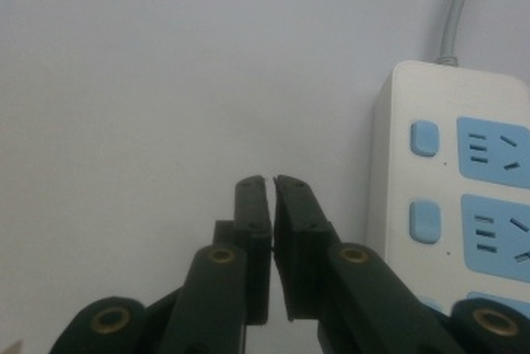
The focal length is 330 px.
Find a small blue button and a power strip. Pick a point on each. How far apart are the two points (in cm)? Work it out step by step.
Small blue button: at (425, 140), depth: about 15.3 cm
Power strip: at (461, 229), depth: about 13.7 cm
Offset in the image plane: about 4.0 cm
Depth offset = 15.3 - 13.7 = 1.6 cm
Total distance = sqrt(offset in the image plane^2 + depth offset^2) = sqrt(4.0^2 + 1.6^2) = 4.3 cm
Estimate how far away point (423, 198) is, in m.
0.143
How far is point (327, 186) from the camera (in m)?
0.178
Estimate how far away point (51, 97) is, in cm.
20.1
